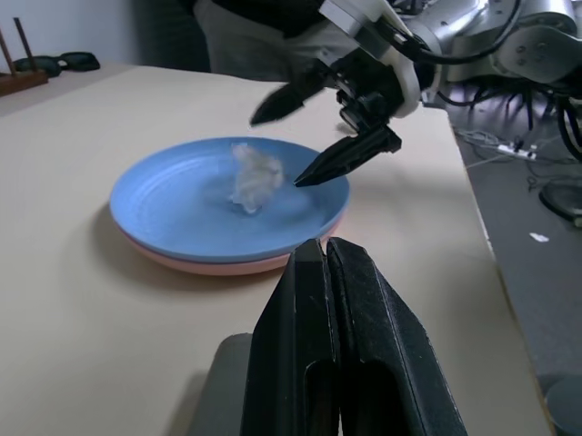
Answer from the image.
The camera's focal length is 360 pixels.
Q1. Taking 1 m as the threshold, is point [294, 33] beyond it from the camera? (yes/no)
A1. No

Q2. What's the camera depth reading for point [82, 234]? Round it.
A2. 0.28 m

Q3. Is point [218, 277] at less than 0.2 m from the camera? (yes/no)
A3. No

Q4. Tell me the distance from the viewpoint to point [243, 43]. Round it.
A4. 0.83 m

Q5. From this vantage point, how far off is point [371, 129]? Round it.
A5. 0.27 m

Q6. what is distance of point [265, 18] to the camera
Round it.
A6. 0.78 m

